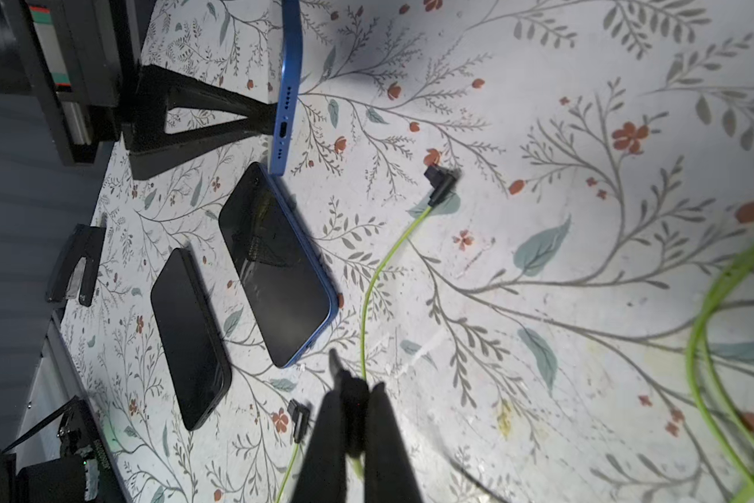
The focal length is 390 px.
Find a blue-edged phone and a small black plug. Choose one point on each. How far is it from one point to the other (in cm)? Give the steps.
Blue-edged phone: pixel (284, 279), depth ≈ 27.7 cm
Small black plug: pixel (441, 179), depth ≈ 21.8 cm
Difference in the image plane ≈ 11.9 cm
Depth difference = 27.7 − 21.8 = 5.9 cm
Total distance = √(difference in the image plane² + depth difference²) = √(11.9² + 5.9²) = 13.3 cm
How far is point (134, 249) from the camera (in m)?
0.462
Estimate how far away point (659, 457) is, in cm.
14.3
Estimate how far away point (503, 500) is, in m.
0.173
